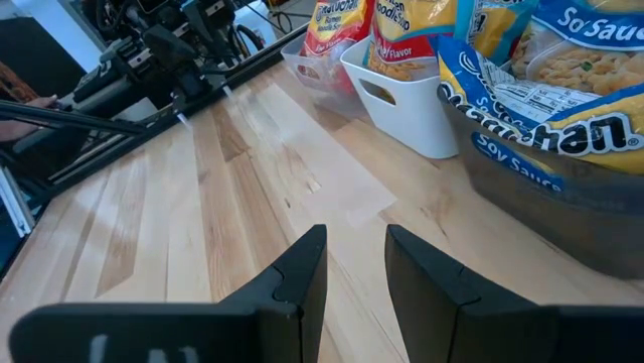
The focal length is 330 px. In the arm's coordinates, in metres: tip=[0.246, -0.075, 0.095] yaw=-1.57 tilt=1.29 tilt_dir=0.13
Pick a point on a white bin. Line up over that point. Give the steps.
White bin: at (413, 120)
Going straight down, the gripper lands: below the picture
Offset right in the picture ≈ 0.037 m
Offset up in the picture ≈ 0.164 m
Picture right, in the arm's axes = (cos(yaw), sin(yaw)) = (cos(-1.57), sin(-1.57)) = (0.001, -1.000)
Picture up, in the arm's axes = (-sin(yaw), cos(yaw)) = (1.000, 0.001)
Move = offset right * picture right + offset up * picture up = 0.037 * (0.001, -1.000) + 0.164 * (1.000, 0.001) = (0.164, -0.037) m
New position = tip + move = (0.246, -0.075) + (0.164, -0.037) = (0.410, -0.112) m
Distance to move = sqrt(0.164^2 + (-0.037)^2) = 0.168 m
Lined up to begin with (within 0.02 m)? 0.168 >= 0.02, so no
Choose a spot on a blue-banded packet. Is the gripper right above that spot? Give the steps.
Blue-banded packet: at (571, 122)
Going straight down, the gripper lands: below the picture
Offset right in the picture ≈ 0.088 m
Offset up in the picture ≈ 0.042 m
Picture right, in the arm's axes = (cos(yaw), sin(yaw)) = (cos(-1.57), sin(-1.57)) = (0.001, -1.000)
Picture up, in the arm's axes = (-sin(yaw), cos(yaw)) = (1.000, 0.001)
Move = offset right * picture right + offset up * picture up = 0.088 * (0.001, -1.000) + 0.042 * (1.000, 0.001) = (0.042, -0.088) m
New position = tip + move = (0.246, -0.075) + (0.042, -0.088) = (0.288, -0.163) m
Distance to move = sqrt(0.042^2 + (-0.088)^2) = 0.098 m
Lined up (within 0.02 m)? 0.098 >= 0.02, so no
